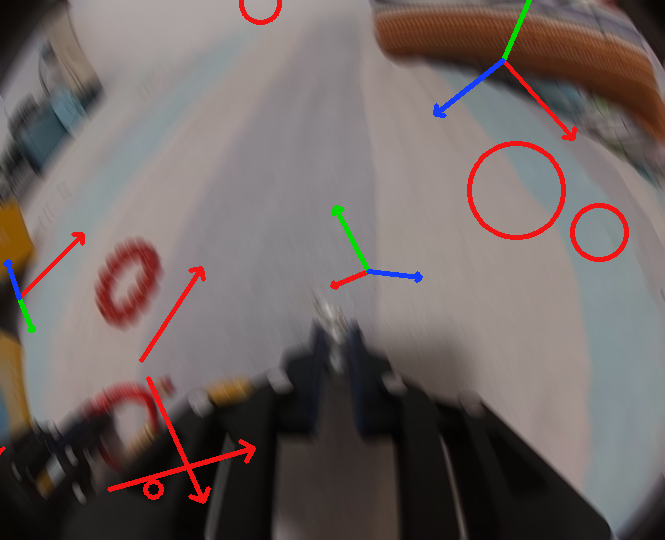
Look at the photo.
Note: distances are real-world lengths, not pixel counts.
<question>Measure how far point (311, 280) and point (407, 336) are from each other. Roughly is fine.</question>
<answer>6 centimeters</answer>
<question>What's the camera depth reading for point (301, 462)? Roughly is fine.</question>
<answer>10 centimeters</answer>
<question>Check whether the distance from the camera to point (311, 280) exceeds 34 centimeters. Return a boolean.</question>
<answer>false</answer>
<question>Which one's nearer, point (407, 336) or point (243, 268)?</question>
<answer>point (407, 336)</answer>
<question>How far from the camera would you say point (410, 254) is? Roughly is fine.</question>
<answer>15 centimeters</answer>
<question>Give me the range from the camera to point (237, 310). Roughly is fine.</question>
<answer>14 centimeters</answer>
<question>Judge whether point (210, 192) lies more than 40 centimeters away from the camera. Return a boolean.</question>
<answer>false</answer>
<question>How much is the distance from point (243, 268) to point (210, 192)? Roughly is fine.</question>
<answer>9 centimeters</answer>
